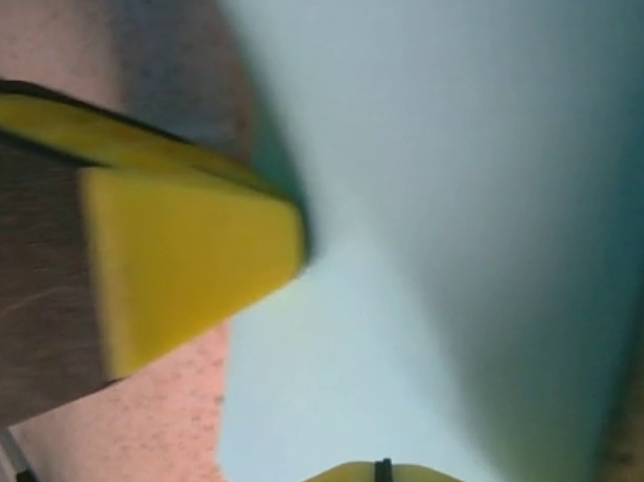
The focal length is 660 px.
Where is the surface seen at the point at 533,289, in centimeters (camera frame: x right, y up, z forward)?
(2.8, -0.6, 8.6)

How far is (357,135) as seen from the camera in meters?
0.11

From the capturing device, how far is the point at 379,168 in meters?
0.11

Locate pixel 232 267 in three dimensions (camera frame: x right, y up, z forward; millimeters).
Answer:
(-15, -5, 117)

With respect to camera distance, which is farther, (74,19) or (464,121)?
(74,19)

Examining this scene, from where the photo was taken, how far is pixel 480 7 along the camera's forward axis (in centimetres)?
8.4

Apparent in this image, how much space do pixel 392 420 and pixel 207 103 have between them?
8.2cm

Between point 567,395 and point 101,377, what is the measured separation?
2.87 inches

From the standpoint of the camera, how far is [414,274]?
0.346ft

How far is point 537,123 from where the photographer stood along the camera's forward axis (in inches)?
3.17

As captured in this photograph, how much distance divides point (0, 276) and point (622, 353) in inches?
3.59

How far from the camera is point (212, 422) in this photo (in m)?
0.19

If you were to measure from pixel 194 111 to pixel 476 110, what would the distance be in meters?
0.09

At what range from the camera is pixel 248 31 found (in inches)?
5.20

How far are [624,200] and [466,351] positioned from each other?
3.6 centimetres

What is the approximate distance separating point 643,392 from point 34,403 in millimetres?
93

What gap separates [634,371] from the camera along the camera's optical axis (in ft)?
0.25

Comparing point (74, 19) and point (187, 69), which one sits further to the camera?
point (74, 19)

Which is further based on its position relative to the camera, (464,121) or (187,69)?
(187,69)

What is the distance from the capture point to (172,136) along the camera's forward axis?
14.5 cm

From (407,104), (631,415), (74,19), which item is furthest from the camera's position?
(74,19)

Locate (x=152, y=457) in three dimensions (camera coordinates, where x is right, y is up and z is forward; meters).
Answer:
(-0.063, -0.081, 0.250)

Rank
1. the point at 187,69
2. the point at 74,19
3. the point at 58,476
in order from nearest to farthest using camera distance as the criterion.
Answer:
the point at 187,69 < the point at 74,19 < the point at 58,476
